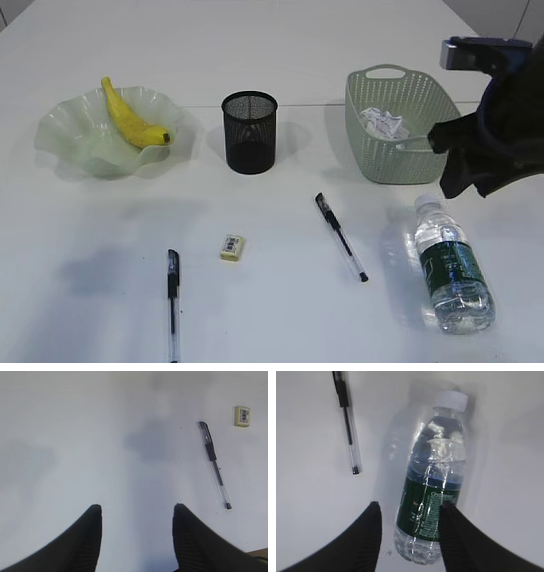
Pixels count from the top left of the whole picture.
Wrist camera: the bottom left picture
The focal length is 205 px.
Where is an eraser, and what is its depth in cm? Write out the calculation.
Location: (242, 415)
Opposite edges: (241, 426), (242, 406)
Size in the image = sqrt((242 - 241)^2 + (426 - 406)^2) = 20 px
Actual size: about 3.5 cm
Depth = focal length * actual size / size in the image = 205 * 3.5 / 20 = 35.9 cm
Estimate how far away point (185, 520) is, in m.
0.096
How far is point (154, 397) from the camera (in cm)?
34.4
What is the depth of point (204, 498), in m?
0.342
